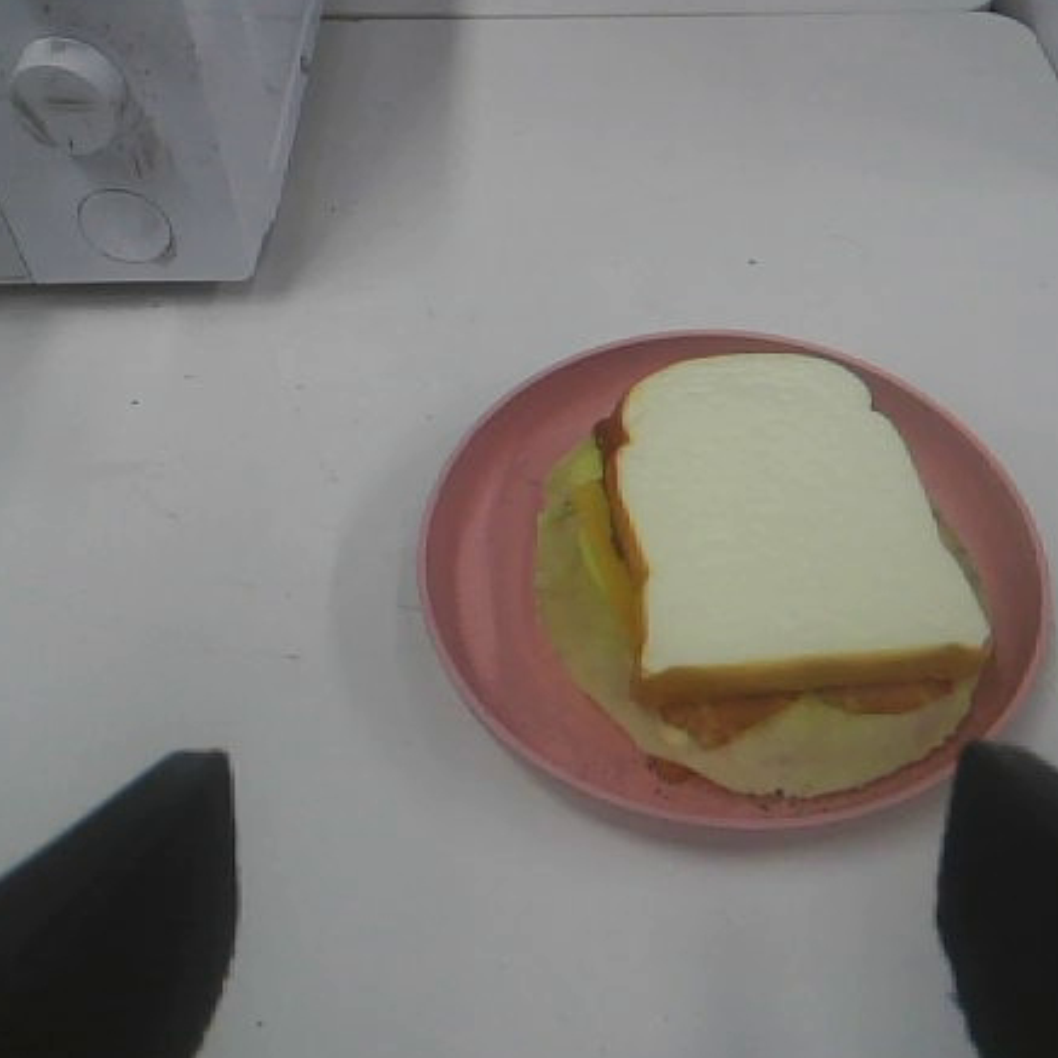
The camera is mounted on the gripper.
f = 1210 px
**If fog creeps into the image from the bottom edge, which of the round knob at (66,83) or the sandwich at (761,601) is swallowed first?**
the sandwich

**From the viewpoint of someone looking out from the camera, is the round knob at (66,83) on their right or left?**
left

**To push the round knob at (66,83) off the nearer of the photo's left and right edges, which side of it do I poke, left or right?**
right

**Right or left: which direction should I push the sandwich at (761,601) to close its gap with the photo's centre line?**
left

